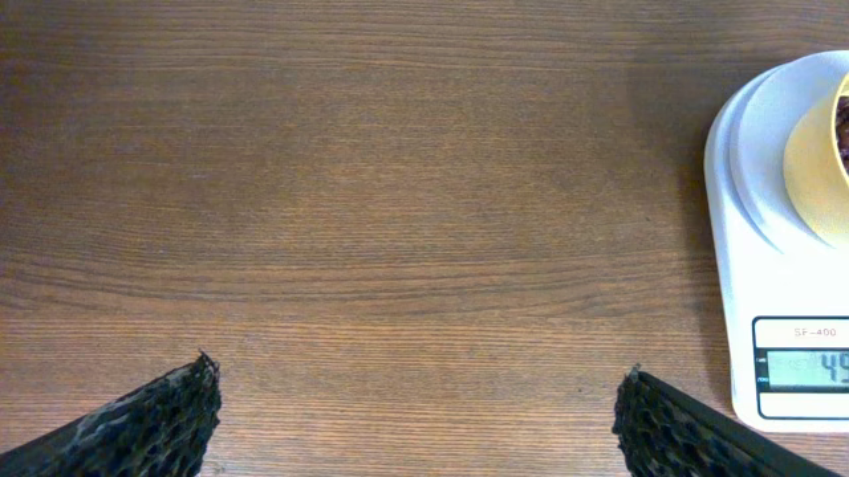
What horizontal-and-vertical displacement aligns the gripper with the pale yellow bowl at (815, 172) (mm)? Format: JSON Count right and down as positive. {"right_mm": 200, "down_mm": -7}
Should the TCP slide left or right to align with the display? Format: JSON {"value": "right"}
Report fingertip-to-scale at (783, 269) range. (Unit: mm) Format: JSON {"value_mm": 252}
